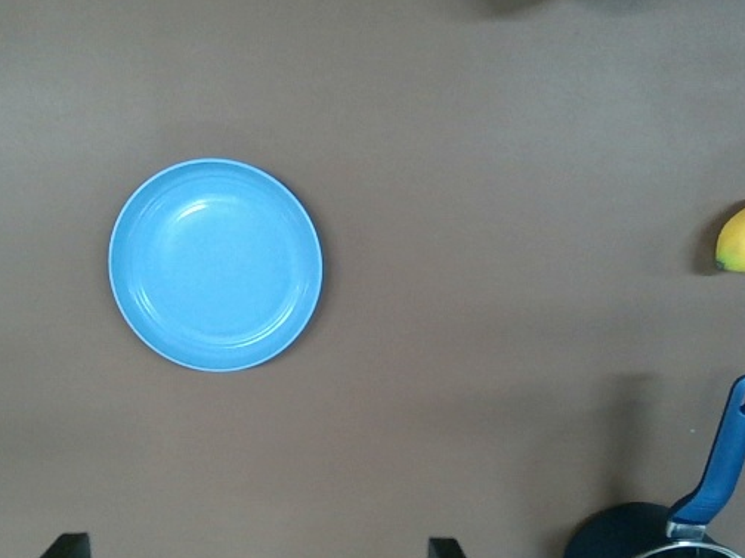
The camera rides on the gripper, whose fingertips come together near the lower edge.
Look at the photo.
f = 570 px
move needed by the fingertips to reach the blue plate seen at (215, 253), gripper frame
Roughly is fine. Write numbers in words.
seven centimetres to the left; ten centimetres up; forty centimetres forward

